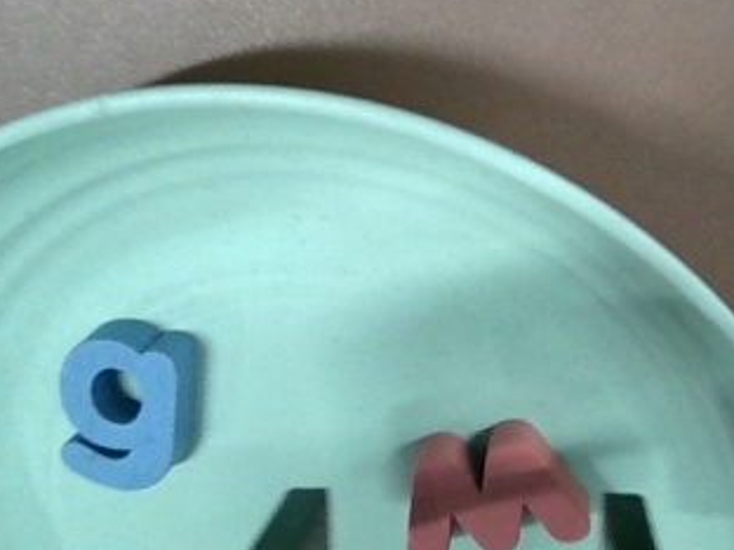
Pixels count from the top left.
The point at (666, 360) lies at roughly 15.2 cm from the camera.
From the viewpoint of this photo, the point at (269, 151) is 15.6 cm away.
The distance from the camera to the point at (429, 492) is 17.5 cm.
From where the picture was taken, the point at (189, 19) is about 16.3 cm away.
